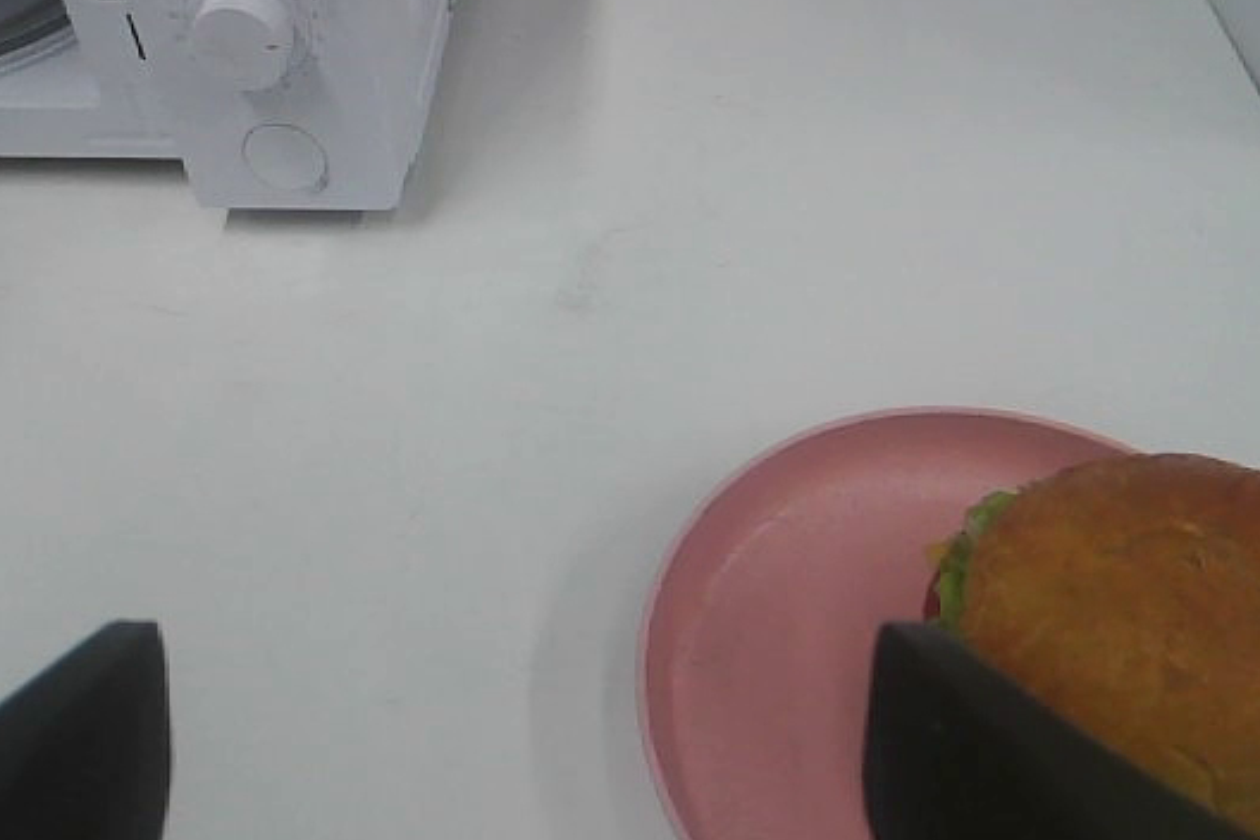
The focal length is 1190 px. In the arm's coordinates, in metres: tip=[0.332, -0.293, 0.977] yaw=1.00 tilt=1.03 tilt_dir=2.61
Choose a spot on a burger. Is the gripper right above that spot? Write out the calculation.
Burger: pixel (1153, 609)
Going straight down, the gripper lands: below the picture
Error right in the picture ≈ 0.138 m
Error up in the picture ≈ 0.078 m
Picture right, in the arm's axes = (cos(yaw), sin(yaw)) = (cos(1.00), sin(1.00)) = (0.540, 0.841)
Picture up, in the arm's axes = (-sin(yaw), cos(yaw)) = (-0.841, 0.540)
Move = error right × picture right + error up × picture up = 0.138 × (0.540, 0.841) + 0.078 × (-0.841, 0.540) = (0.009, 0.158) m
Target = tip + move = (0.332, -0.293) + (0.009, 0.158) = (0.341, -0.135) m
Length of the move = √(0.009² + 0.158²) = 0.158 m
Lined up (within 0.02 m)? 0.158 ≥ 0.02, so no
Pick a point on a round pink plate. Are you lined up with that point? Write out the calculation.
Round pink plate: pixel (795, 657)
Going straight down, the gripper lands: below the picture
Error right in the picture ≈ 0.076 m
Error up in the picture ≈ 0.114 m
Picture right, in the arm's axes = (cos(yaw), sin(yaw)) = (cos(1.00), sin(1.00)) = (0.540, 0.841)
Picture up, in the arm's axes = (-sin(yaw), cos(yaw)) = (-0.841, 0.540)
Move = error right × picture right + error up × picture up = 0.076 × (0.540, 0.841) + 0.114 × (-0.841, 0.540) = (-0.055, 0.125) m
Target = tip + move = (0.332, -0.293) + (-0.055, 0.125) = (0.277, -0.168) m
Length of the move = √((-0.055)² + 0.125²) = 0.137 m
Lined up (within 0.02 m)? 0.137 ≥ 0.02, so no
